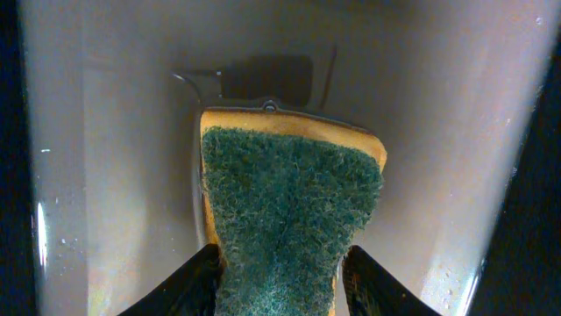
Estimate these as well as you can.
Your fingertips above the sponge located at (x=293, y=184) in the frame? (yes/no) no
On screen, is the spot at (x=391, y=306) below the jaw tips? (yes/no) yes
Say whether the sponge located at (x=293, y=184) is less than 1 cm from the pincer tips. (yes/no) no
